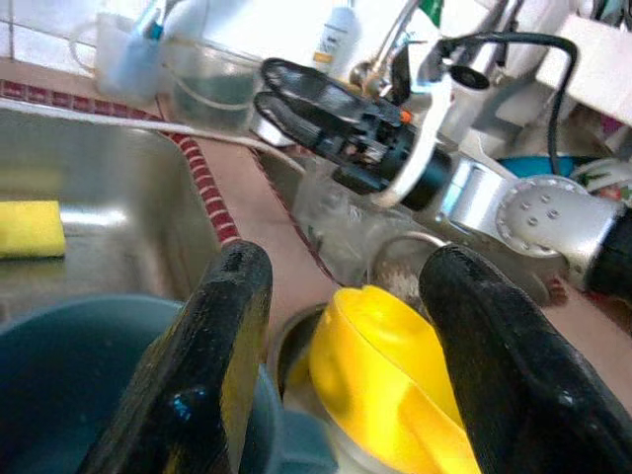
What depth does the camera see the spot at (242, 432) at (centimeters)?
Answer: Approx. 7.1 centimeters.
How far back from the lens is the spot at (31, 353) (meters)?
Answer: Approx. 0.118 meters.
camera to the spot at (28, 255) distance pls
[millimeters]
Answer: Approx. 415 millimeters.
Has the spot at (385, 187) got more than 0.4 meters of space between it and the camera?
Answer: No.
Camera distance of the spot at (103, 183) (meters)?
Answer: Approx. 0.465 meters.
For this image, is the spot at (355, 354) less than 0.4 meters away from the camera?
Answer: Yes.
